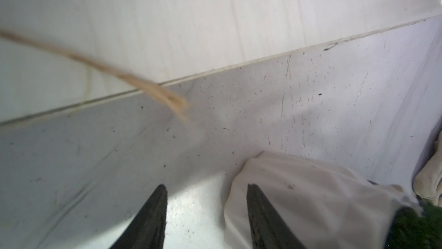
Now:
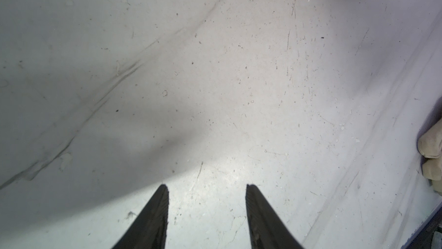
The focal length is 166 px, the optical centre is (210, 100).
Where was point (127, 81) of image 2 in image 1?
[73, 214]
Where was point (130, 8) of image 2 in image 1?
[73, 115]
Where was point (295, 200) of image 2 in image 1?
out of view
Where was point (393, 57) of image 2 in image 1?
[391, 98]
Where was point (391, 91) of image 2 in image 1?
[389, 135]
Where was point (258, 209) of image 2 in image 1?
on the gripper
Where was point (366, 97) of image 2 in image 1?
[365, 148]
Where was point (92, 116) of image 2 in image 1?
out of view
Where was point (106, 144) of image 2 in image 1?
out of view
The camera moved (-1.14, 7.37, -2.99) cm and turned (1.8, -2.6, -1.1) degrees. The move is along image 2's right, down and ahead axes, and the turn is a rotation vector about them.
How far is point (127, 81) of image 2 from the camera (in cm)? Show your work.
Same point in image 1: (73, 214)
Lens distortion: small, but non-square pixels can throw off triangulation
Estimated depth ≈ 12.3 cm
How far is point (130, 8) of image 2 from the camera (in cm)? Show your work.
Same point in image 1: (73, 115)
Lens distortion: small, but non-square pixels can throw off triangulation
Estimated depth ≈ 12.5 cm
